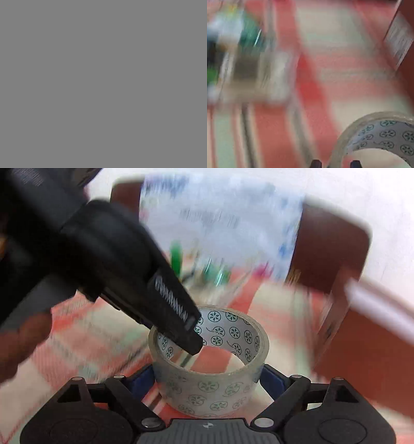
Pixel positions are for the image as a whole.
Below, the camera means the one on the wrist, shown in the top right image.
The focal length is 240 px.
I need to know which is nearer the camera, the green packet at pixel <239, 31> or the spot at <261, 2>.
The green packet at pixel <239, 31>.

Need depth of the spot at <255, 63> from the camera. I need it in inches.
9.5 in.

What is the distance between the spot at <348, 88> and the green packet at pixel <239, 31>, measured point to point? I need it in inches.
5.5 in.

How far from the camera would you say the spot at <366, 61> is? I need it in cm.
33.0 cm.

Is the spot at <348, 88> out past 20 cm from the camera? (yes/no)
Yes.

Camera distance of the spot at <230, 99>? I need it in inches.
8.8 in.

